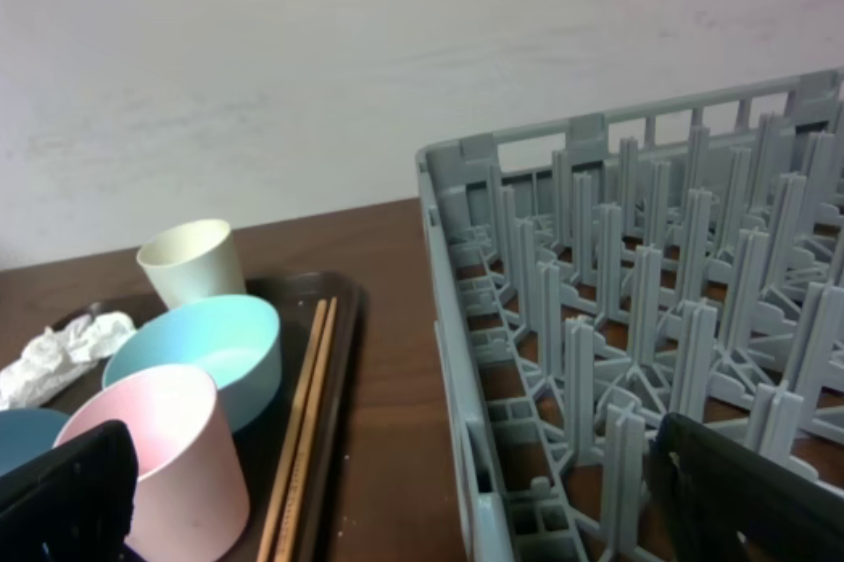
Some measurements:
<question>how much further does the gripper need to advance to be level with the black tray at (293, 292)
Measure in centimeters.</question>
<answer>35.3 centimeters along the approach axis.</answer>
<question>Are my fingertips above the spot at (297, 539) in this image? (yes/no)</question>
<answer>Yes.</answer>
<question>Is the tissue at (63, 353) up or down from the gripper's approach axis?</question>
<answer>In the gripper's own frame, pointing straight at the tissue at (63, 353) requires the gripper to move down.</answer>
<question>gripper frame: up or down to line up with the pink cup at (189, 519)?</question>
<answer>For pointing at the pink cup at (189, 519), the required vertical shift in the gripper's frame is down.</answer>
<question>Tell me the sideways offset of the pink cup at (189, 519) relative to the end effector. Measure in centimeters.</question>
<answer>Roughly 8.6 centimeters left.</answer>
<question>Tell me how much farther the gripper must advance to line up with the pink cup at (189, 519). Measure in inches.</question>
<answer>That'd be 3.6 inches.</answer>
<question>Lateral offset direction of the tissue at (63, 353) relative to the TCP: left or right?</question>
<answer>That's left.</answer>
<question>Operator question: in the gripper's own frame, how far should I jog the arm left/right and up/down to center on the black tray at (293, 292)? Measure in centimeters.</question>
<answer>The gripper should go 8.4 centimeters left and 14.2 centimeters down.</answer>
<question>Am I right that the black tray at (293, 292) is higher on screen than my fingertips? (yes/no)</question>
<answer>Yes.</answer>
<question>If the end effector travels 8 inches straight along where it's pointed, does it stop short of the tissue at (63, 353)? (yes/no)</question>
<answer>Yes</answer>
